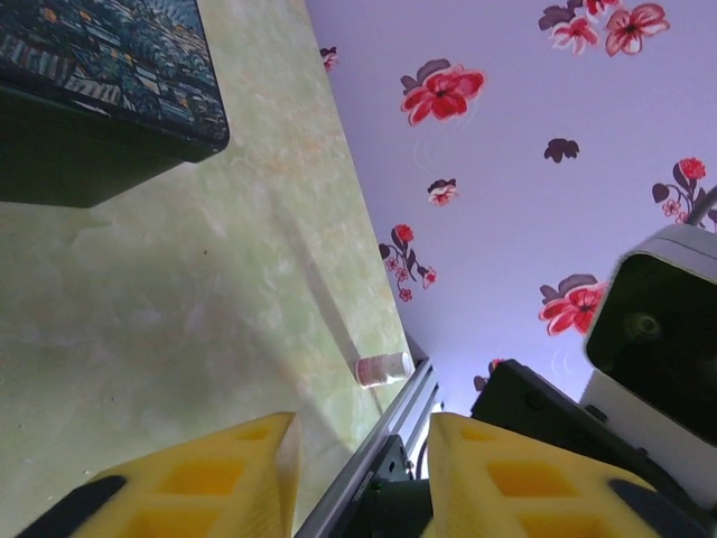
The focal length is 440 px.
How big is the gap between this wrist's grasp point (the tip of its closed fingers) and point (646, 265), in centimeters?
7.8

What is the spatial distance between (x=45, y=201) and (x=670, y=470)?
0.855 ft

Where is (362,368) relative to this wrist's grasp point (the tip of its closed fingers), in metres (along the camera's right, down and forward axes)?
(0.003, 0.068, 0.340)

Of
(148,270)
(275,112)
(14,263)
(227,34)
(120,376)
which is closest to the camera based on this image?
(14,263)

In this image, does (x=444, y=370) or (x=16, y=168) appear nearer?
(x=16, y=168)

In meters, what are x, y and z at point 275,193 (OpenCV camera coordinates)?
(-0.074, -0.067, 0.391)

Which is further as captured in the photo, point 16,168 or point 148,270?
point 148,270

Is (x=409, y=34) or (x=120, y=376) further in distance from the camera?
(x=409, y=34)

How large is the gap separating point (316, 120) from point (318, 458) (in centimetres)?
37.4

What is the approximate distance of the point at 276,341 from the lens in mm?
333

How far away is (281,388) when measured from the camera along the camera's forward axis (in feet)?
1.060

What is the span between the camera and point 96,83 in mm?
136

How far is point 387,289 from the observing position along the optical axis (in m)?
0.593

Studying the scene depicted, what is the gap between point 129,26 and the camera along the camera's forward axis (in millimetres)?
155

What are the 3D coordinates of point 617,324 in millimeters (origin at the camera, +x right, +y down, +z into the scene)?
(72, 15, 121)

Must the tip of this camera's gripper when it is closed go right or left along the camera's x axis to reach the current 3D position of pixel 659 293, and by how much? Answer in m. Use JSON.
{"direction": "right", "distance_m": 0.074}

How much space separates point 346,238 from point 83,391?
0.348 meters

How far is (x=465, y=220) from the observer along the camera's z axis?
25.06 inches

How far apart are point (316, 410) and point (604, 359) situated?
0.267 meters

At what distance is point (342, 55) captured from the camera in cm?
66.3

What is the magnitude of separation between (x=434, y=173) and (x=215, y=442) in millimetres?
605

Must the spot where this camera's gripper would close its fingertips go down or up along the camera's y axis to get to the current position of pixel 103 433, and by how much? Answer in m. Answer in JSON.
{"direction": "down", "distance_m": 0.044}

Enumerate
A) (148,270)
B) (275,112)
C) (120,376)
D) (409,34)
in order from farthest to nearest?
(409,34) → (275,112) → (148,270) → (120,376)

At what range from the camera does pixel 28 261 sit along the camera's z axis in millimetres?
186

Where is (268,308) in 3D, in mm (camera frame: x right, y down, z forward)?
(-69, 31, 336)

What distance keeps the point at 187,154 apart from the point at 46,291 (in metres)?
0.087

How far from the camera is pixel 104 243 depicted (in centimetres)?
22.2
